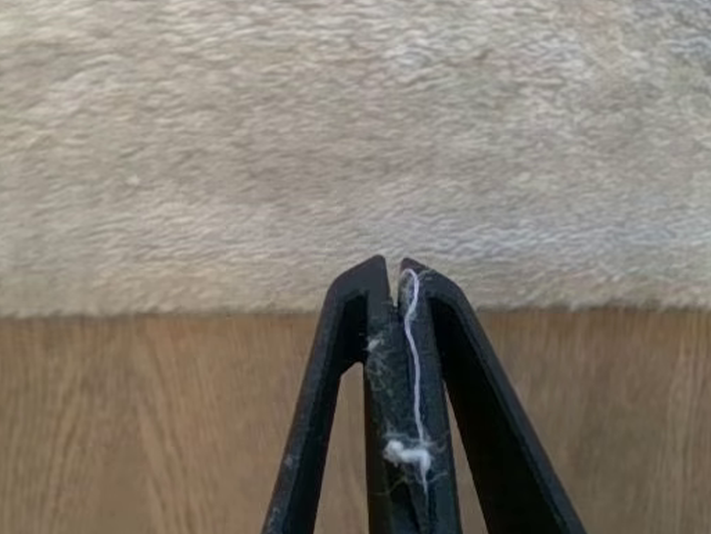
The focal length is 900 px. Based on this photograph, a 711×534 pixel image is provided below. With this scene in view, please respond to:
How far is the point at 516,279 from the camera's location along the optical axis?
40.6 centimetres

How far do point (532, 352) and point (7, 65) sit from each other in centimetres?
26.3

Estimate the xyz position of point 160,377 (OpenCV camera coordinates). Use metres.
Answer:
(-0.094, 0.054, 0.429)

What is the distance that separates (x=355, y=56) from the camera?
366 mm

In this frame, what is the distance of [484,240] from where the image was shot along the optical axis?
39.8 cm

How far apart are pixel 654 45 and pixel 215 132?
178 millimetres

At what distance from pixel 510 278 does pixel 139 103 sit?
0.175 m

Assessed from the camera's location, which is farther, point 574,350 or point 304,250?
point 574,350

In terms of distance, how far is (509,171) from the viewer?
0.388 m

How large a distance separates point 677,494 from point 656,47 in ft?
0.767

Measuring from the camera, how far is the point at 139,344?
16.57 inches

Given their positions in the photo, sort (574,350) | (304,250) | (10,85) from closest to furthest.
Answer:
(10,85) → (304,250) → (574,350)

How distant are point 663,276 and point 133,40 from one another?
246 mm

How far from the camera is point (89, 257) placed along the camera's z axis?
1.283 ft

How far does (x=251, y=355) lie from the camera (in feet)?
1.397

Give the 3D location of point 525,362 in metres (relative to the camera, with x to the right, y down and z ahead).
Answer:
(0.081, 0.047, 0.434)

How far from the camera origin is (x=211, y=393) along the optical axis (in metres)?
0.433

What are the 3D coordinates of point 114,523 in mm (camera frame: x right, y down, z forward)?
(-127, 135, 463)

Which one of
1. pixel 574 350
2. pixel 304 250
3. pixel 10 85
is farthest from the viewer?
pixel 574 350

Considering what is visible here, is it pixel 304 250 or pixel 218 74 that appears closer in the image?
pixel 218 74

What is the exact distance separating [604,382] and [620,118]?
13.2 cm

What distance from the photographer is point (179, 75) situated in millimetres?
365

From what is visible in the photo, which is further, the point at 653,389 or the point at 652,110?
the point at 653,389
